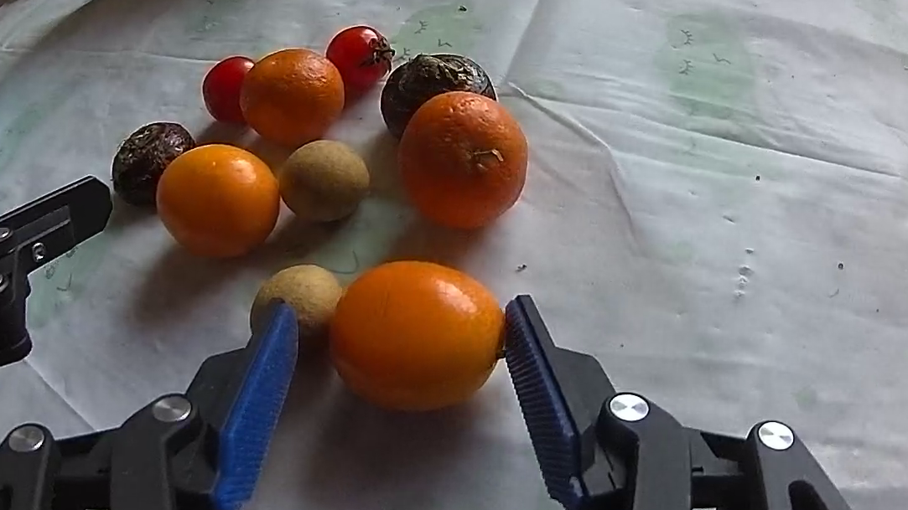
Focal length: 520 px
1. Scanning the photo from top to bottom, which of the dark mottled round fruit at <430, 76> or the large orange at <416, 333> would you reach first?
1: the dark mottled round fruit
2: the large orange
1
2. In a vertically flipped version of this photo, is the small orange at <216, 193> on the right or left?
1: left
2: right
1
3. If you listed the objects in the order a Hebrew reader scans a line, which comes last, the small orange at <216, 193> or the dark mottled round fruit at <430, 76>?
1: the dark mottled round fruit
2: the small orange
2
